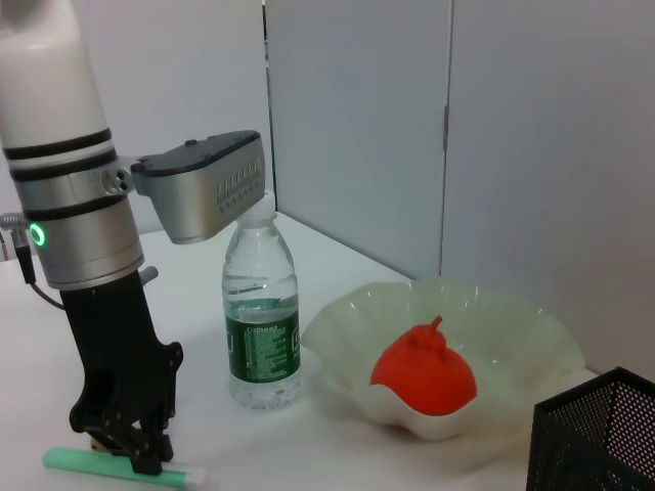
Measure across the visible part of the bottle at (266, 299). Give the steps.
True size ≈ 5.9 cm
Edges: (223, 303), (298, 297)
Apparent size = √((298 − 223)² + (303 − 297)²) = 75 px
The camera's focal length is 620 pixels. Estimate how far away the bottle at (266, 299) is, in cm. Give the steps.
Distance = focal length × true size / apparent size = 620 × 5.9 / 75 = 48.8 cm
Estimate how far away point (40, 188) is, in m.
0.34
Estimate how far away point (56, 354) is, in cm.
60.1
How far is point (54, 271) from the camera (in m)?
0.36
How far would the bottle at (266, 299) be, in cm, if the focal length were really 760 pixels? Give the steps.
Distance = focal length × true size / apparent size = 760 × 5.9 / 75 = 59.8 cm
